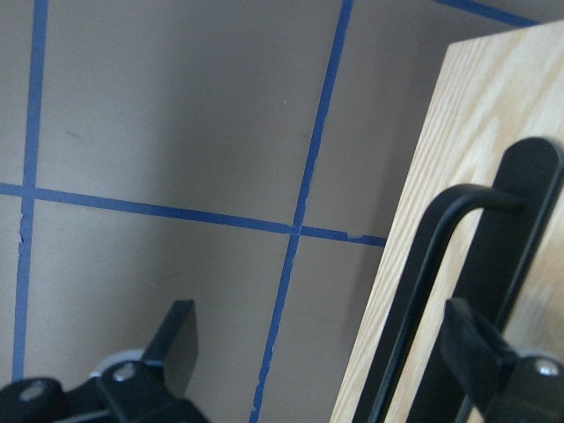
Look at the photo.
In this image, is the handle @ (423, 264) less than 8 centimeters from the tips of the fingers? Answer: yes
